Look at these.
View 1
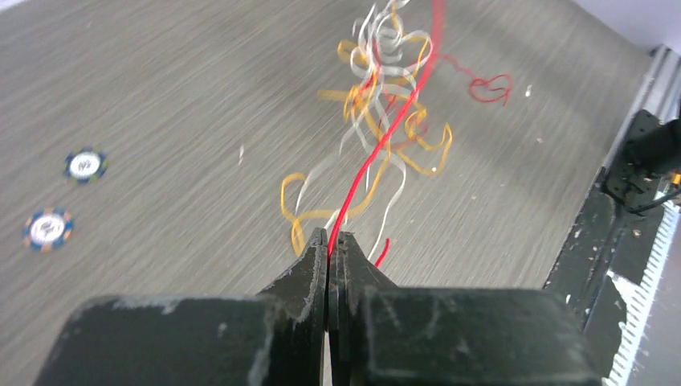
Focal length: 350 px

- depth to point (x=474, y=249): 42 cm.
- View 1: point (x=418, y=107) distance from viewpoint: 48 cm.
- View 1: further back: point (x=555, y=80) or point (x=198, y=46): Point (x=555, y=80).
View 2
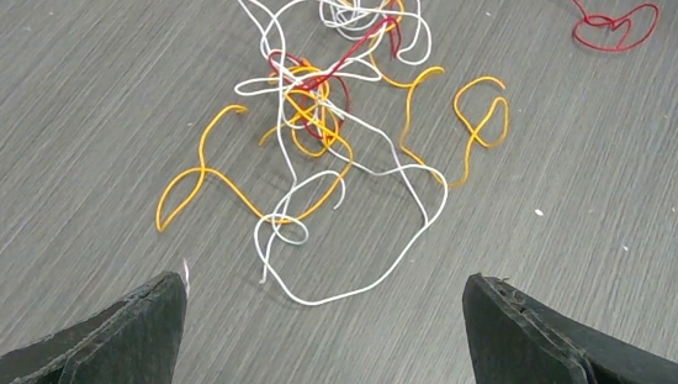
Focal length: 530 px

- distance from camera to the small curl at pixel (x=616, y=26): 44 cm.
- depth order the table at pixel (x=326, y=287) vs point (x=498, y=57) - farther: Point (x=498, y=57).
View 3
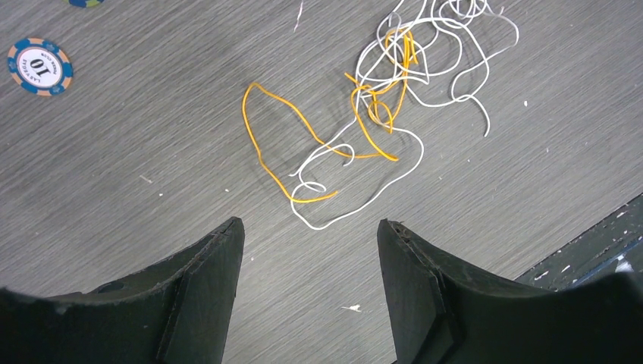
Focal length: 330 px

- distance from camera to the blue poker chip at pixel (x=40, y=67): 24 cm.
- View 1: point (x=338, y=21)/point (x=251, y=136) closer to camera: Point (x=251, y=136).
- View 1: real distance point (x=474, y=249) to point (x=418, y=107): 20 cm.
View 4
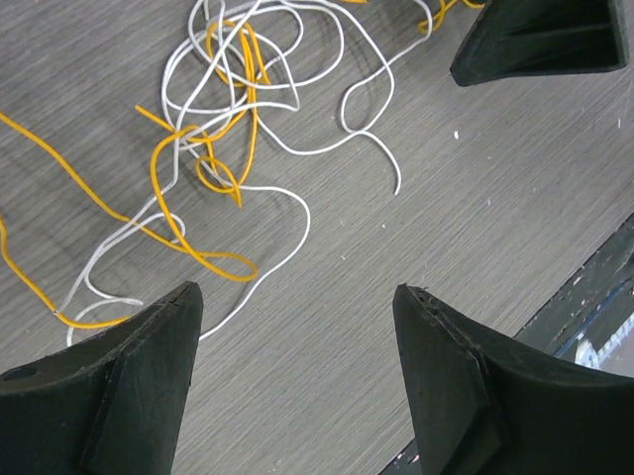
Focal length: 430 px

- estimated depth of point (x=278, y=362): 27 cm.
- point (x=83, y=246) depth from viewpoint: 20 cm.
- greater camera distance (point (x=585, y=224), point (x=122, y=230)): Point (x=585, y=224).
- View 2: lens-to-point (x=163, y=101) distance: 40 cm.
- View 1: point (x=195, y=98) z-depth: 42 cm.
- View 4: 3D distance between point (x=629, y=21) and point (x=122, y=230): 41 cm.
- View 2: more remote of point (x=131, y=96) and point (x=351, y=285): Point (x=131, y=96).
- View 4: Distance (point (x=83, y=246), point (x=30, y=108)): 6 cm.
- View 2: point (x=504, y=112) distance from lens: 40 cm.
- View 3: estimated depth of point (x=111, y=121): 26 cm.
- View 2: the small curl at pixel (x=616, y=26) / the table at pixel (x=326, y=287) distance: 32 cm.
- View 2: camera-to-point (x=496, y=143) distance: 39 cm.
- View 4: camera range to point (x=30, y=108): 18 cm.
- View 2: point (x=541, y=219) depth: 37 cm.
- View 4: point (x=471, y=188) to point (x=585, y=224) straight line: 15 cm.
